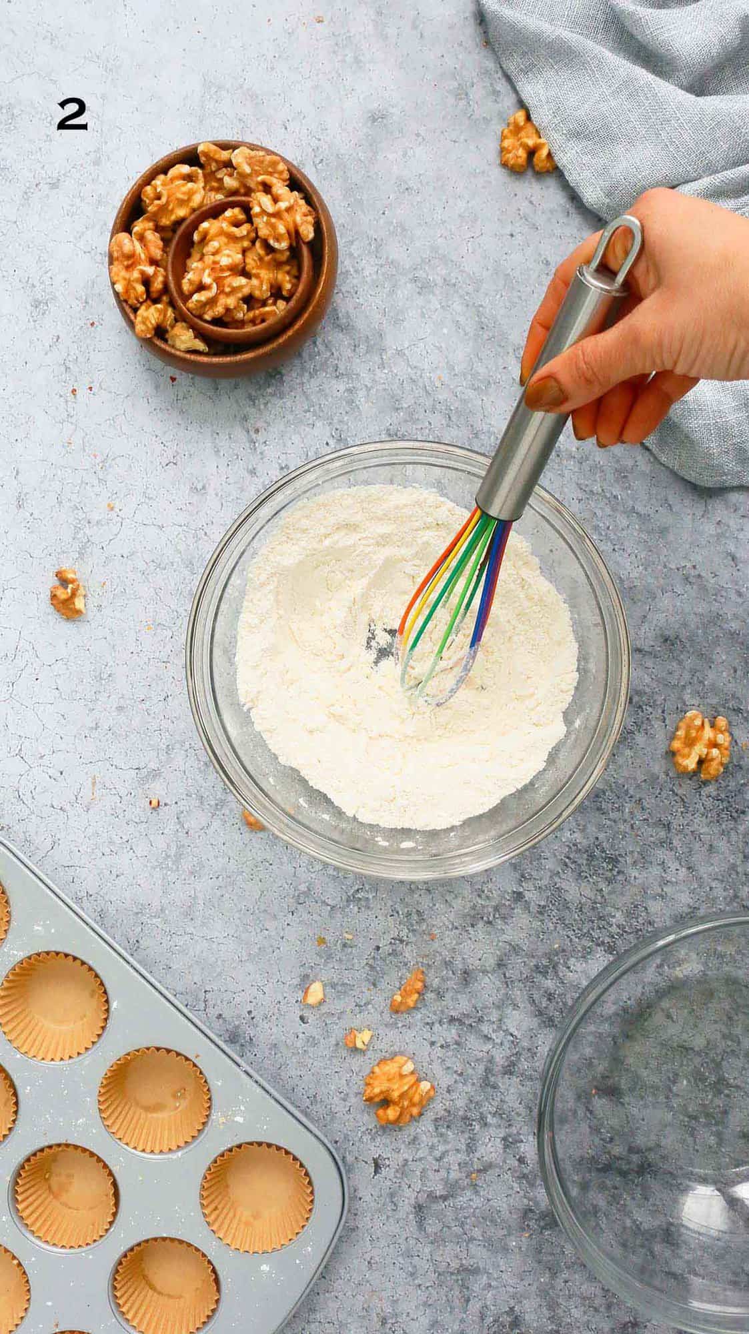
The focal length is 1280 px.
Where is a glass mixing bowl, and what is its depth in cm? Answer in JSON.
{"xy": [311, 804], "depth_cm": 59.0}
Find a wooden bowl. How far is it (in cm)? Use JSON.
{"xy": [277, 341], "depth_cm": 58.7}
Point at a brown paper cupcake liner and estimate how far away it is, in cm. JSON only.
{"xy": [153, 1099], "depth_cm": 61.4}
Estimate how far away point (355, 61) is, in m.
0.620
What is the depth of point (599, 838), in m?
0.604
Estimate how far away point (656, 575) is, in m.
0.609
